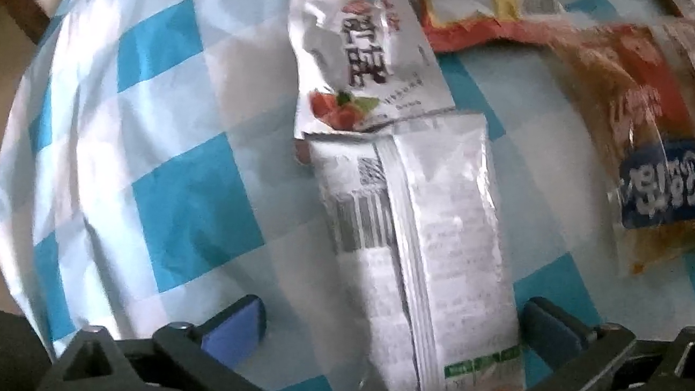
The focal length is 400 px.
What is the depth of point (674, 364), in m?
0.067
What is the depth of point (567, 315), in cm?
11.2
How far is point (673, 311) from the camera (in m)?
0.143
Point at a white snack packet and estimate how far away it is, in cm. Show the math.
Position in the image: (407, 193)
Opposite edges: (344, 284), (502, 257)
Span in the image = √((502 - 344)² + (284 - 257)²) = 160 px
Real span ≈ 5.5 cm
Depth = focal length · real span / span in the image = 400 · 5.5 / 160 = 13.8 cm
